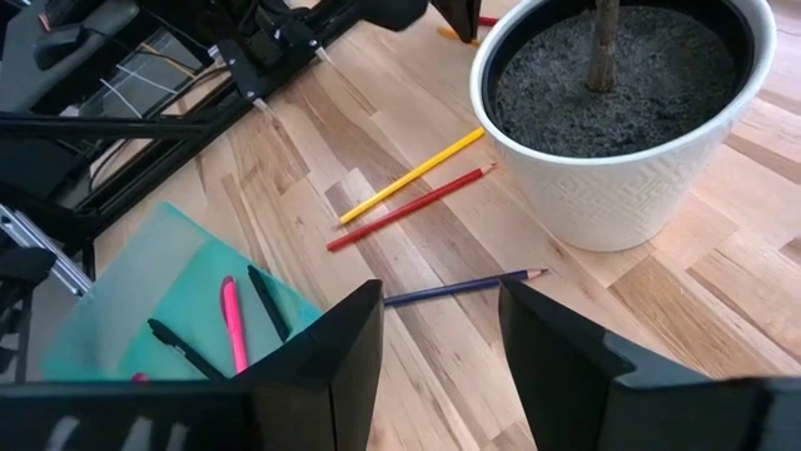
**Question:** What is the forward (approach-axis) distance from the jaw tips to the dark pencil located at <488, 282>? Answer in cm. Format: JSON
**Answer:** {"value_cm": 18.1}

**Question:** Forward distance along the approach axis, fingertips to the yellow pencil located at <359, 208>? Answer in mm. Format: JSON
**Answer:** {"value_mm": 279}

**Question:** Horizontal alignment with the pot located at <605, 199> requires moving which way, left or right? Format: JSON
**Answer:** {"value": "right"}

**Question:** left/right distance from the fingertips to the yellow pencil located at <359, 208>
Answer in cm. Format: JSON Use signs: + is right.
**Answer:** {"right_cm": -5.8}

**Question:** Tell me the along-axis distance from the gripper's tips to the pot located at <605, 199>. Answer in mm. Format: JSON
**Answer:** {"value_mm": 98}

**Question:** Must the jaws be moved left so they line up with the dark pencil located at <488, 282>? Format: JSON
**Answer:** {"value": false}

